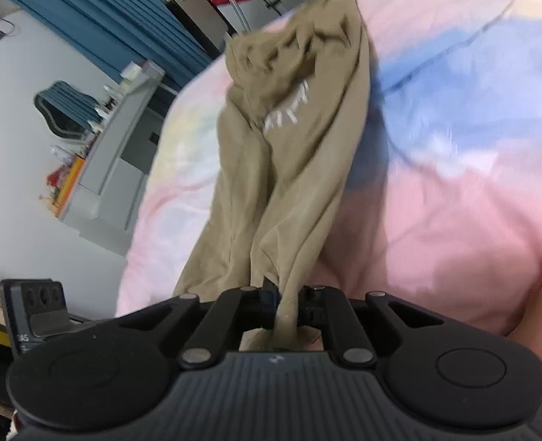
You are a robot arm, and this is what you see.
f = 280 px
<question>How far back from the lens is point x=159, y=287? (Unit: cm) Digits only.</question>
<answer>39.4</answer>
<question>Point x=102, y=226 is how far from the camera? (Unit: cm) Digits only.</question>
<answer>122.2</answer>
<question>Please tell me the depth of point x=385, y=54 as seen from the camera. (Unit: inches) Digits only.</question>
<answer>11.2</answer>
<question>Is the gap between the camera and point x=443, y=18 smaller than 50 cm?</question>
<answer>Yes</answer>
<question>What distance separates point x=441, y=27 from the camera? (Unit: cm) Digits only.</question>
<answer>23.8</answer>
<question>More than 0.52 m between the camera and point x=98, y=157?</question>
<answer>Yes</answer>
